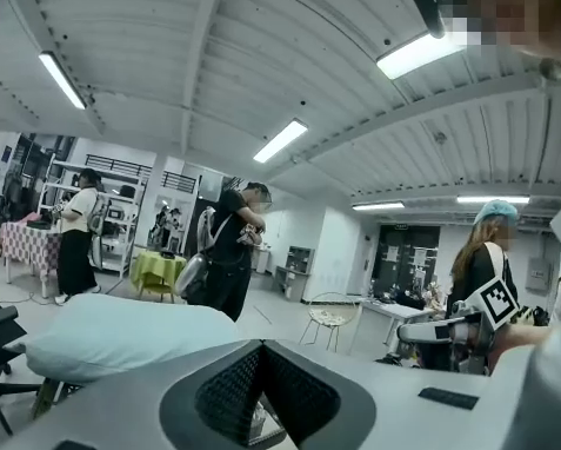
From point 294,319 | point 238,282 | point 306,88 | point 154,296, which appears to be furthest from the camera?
point 294,319

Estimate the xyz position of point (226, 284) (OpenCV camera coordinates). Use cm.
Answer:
(-43.8, 47.7, 133.4)

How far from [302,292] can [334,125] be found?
3.463 m

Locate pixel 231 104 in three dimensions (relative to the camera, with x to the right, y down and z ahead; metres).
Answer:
(-0.640, -1.684, 2.200)

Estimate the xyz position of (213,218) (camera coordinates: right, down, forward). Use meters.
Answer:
(-0.550, -0.062, 1.403)

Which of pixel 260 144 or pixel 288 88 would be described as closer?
pixel 288 88

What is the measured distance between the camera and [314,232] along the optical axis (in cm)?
433.5

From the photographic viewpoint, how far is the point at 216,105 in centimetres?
223.7

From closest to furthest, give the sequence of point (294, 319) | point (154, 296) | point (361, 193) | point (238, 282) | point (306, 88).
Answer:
1. point (238, 282)
2. point (306, 88)
3. point (154, 296)
4. point (294, 319)
5. point (361, 193)

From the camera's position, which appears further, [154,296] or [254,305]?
[254,305]

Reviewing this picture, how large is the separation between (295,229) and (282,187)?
1.167 m

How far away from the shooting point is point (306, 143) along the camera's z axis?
9.386 feet

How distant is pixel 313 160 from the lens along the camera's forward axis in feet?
9.991

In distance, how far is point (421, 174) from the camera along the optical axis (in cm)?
276.1

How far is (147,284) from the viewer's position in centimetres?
186.7

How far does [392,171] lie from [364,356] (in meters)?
3.051

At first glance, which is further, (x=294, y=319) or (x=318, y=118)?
(x=294, y=319)

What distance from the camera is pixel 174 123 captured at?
266.4cm

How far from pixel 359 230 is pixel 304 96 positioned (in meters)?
3.982

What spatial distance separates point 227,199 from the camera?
1.394m

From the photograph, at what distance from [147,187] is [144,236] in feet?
3.263

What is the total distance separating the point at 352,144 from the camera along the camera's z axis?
234.4 centimetres

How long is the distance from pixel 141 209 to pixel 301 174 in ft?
11.412
